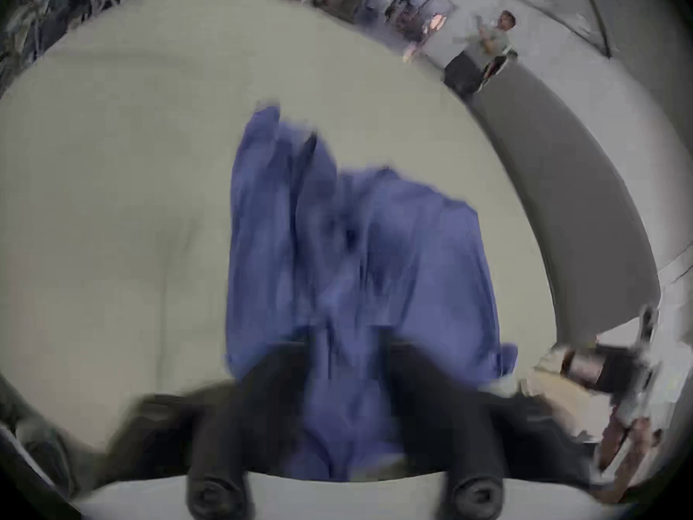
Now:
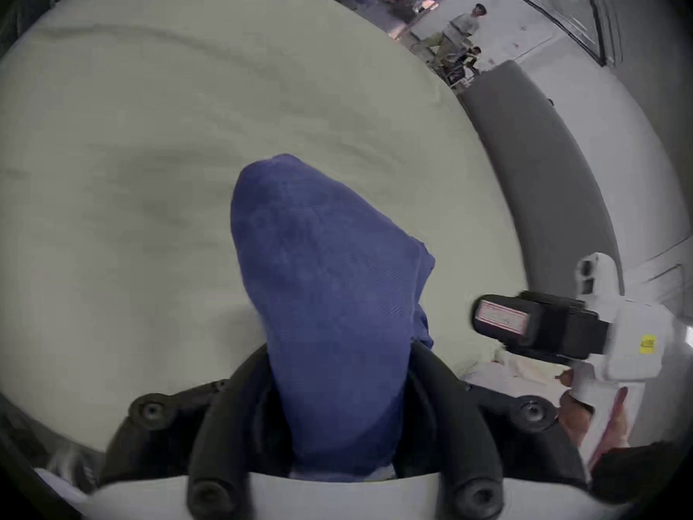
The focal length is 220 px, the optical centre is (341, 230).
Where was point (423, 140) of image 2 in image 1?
[418, 143]
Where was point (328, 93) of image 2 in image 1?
[300, 99]
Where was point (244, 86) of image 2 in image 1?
[209, 97]
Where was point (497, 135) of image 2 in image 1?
[511, 139]
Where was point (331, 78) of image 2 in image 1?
[306, 86]
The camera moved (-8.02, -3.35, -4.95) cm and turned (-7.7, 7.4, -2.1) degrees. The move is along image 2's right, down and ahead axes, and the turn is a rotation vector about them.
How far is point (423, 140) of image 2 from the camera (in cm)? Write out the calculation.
Same point in image 1: (418, 143)
Lens distortion: too large to triangulate
Depth by eye ≈ 51.5 cm
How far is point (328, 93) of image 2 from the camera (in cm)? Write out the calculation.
Same point in image 1: (300, 99)
Lens distortion: too large to triangulate
Depth by eye ≈ 34.1 cm
